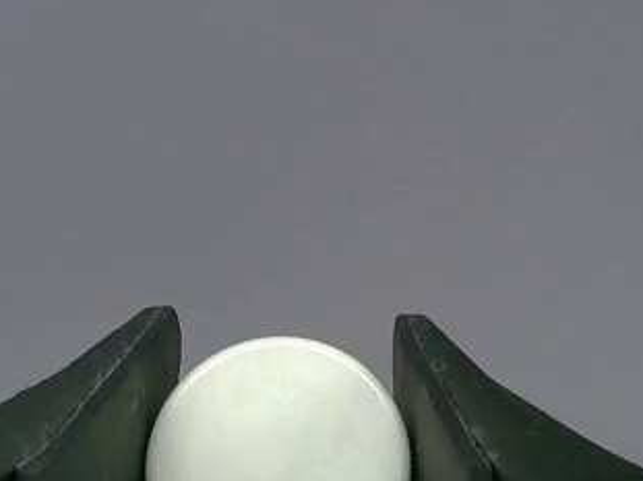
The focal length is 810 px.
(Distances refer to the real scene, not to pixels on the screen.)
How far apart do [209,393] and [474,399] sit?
0.143 ft

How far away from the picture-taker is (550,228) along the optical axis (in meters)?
0.605

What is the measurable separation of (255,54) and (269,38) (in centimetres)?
1.5

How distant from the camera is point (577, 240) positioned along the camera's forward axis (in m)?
0.611

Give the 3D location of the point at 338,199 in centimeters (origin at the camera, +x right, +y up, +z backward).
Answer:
(1.2, 3.0, -59.5)

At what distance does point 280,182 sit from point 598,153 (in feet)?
0.742

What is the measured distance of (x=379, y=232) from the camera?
612 mm

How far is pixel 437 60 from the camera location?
0.529 m

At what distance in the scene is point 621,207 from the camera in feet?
1.945

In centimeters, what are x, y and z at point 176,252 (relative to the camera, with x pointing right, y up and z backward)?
(-11.2, -1.0, -62.7)

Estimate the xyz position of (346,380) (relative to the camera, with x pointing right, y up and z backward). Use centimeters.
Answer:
(0.4, -2.2, -12.8)

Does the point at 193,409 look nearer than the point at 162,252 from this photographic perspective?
Yes

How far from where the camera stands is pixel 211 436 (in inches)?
4.76

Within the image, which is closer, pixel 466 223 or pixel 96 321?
pixel 466 223

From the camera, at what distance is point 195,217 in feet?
1.995

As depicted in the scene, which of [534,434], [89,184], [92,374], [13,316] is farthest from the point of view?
[13,316]

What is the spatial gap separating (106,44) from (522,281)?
0.356m

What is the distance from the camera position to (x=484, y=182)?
0.583 meters

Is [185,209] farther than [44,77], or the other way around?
[185,209]

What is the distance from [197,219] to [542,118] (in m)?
0.260

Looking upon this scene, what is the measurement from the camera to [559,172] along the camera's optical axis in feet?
1.891

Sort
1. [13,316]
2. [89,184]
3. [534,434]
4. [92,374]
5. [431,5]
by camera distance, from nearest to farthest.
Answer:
[534,434] < [92,374] < [431,5] < [89,184] < [13,316]

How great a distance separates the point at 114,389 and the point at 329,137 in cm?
47.1
